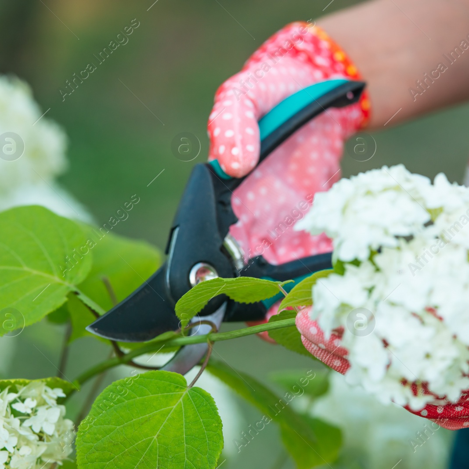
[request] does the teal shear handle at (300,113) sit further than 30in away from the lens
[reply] no
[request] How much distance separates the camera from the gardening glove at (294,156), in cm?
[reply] About 52.6cm.
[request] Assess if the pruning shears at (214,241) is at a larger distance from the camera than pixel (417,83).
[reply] no
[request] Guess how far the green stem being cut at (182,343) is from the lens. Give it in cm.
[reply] Estimated at 37.8cm.
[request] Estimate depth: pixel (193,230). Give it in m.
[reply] 0.423m.
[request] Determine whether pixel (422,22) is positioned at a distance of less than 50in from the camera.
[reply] yes
